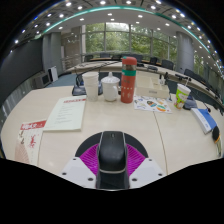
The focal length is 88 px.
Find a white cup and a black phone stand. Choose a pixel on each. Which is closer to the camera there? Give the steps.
White cup: at (109, 86), depth ≈ 38.5 cm
Black phone stand: at (79, 88), depth ≈ 52.2 cm
Compare the depths: 38.5 < 52.2
Closer to the camera: white cup
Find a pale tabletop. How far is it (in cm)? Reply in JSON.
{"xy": [110, 118], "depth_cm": 35.0}
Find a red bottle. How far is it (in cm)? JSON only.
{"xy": [129, 80], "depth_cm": 36.5}
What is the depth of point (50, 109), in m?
0.40
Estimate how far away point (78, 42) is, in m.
3.48
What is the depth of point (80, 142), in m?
0.26
